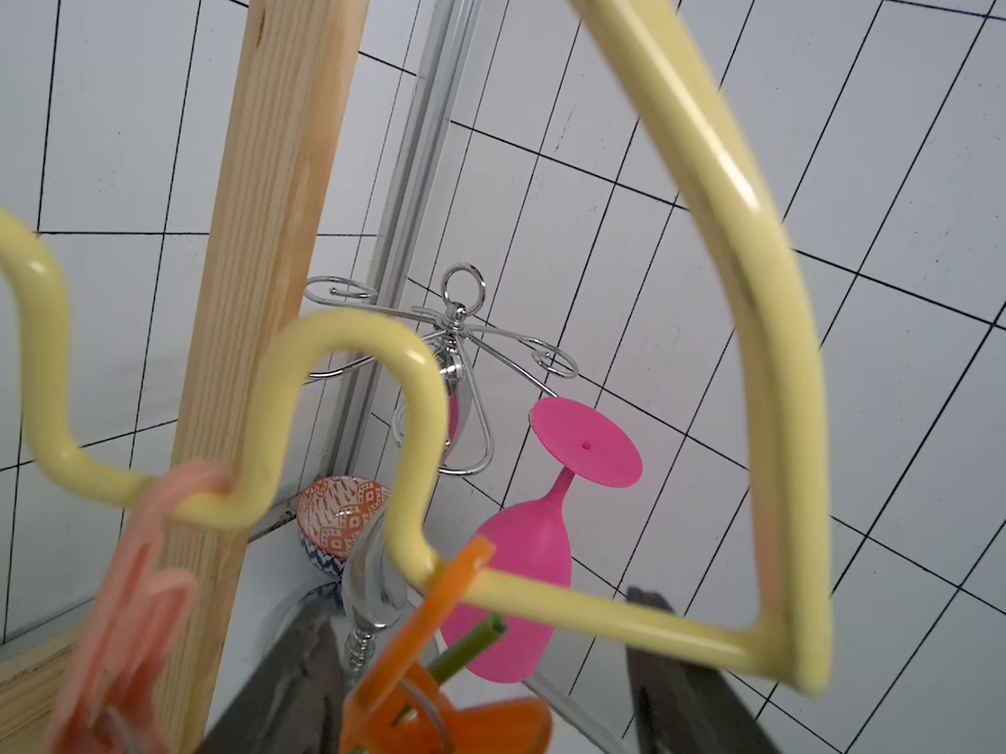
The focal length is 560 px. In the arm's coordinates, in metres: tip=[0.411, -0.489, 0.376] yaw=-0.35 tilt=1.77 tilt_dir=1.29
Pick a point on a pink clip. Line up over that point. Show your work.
Pink clip: at (104, 728)
Where the gripper would land: (442, 698)
Error right in the image ≈ -0.055 m
Error up in the image ≈ -0.003 m
Image right, in the arm's axes = (cos(yaw), sin(yaw)) = (cos(-0.35), sin(-0.35)) = (0.939, -0.343)
Image up, in the arm's axes = (-sin(yaw), cos(yaw)) = (0.343, 0.939)
Move = error right × image right + error up × image up = -0.055 × (0.939, -0.343) + (-0.003) × (0.343, 0.939) = (-0.053, 0.016) m
New position = tip + move = (0.411, -0.489) + (-0.053, 0.016) = (0.358, -0.473) m
Distance to move = √((-0.053)² + 0.016²) = 0.055 m
Lined up to begin with (within 0.02 m)? 0.055 ≥ 0.02, so no
